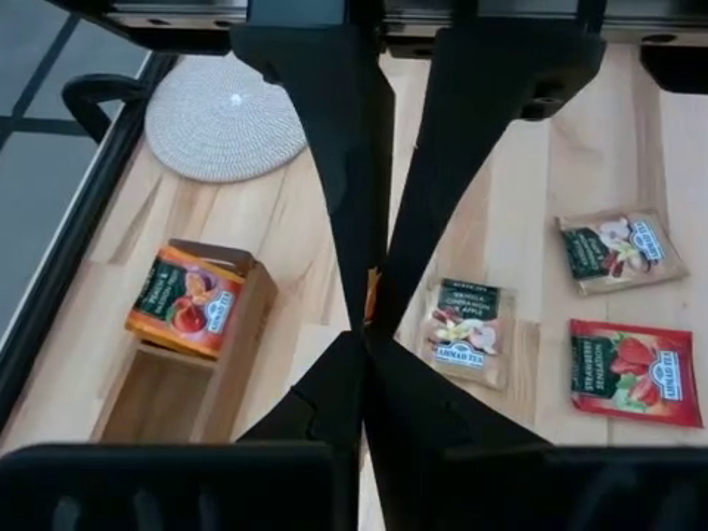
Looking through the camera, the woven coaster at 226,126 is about 47.5 cm away.
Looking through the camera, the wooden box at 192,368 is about 35.4 cm away.
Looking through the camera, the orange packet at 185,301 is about 33.7 cm away.
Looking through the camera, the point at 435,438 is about 6.1 cm away.
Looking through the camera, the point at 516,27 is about 9.0 cm away.
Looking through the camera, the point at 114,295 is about 41.3 cm away.
